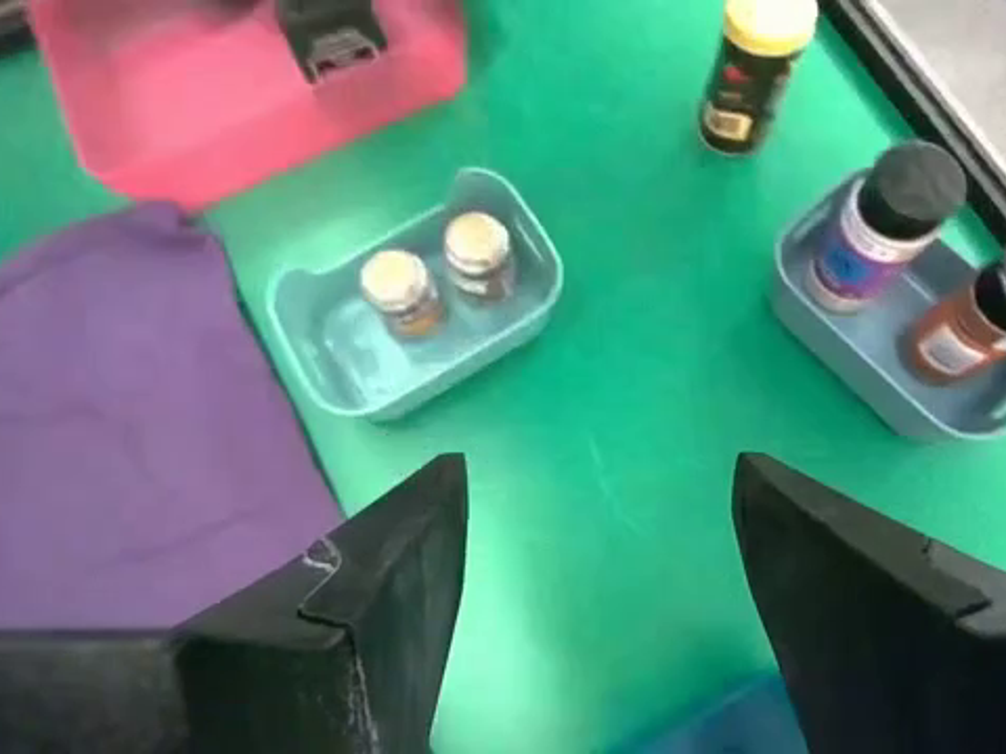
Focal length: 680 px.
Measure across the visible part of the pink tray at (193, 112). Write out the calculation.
Real size ≈ 22.9 cm
Opposite edges: (61, 104), (426, 104)
Size in the image = 426 - 61 = 365 px
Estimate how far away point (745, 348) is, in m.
0.427
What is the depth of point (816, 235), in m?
0.413
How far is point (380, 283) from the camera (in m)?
0.382
